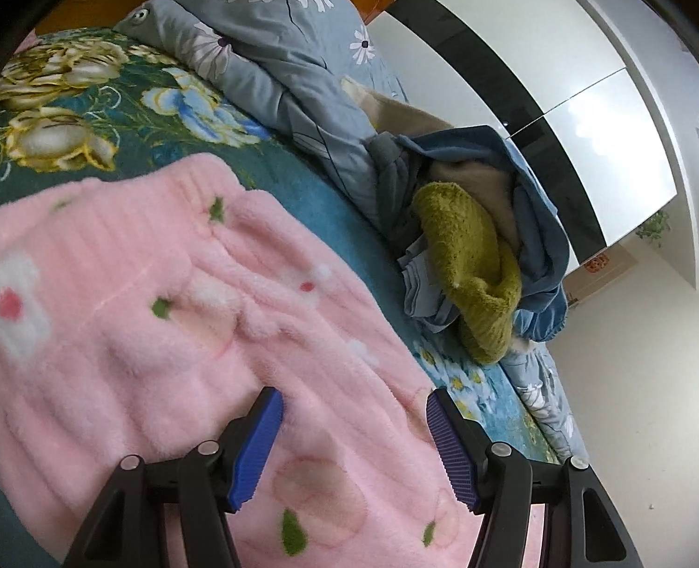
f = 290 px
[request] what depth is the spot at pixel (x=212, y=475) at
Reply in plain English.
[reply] In this image, the depth of the spot at pixel (x=212, y=475) is roughly 6.0 cm.
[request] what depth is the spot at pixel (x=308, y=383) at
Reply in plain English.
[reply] In this image, the depth of the spot at pixel (x=308, y=383) is roughly 12.2 cm.
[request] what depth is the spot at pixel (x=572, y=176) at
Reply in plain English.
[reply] In this image, the depth of the spot at pixel (x=572, y=176) is roughly 129.6 cm.
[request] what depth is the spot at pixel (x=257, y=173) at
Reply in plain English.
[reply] In this image, the depth of the spot at pixel (x=257, y=173) is roughly 26.3 cm.
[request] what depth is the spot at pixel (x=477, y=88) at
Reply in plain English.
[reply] In this image, the depth of the spot at pixel (x=477, y=88) is roughly 121.1 cm.
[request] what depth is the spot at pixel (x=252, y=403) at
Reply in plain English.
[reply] In this image, the depth of the spot at pixel (x=252, y=403) is roughly 10.2 cm.
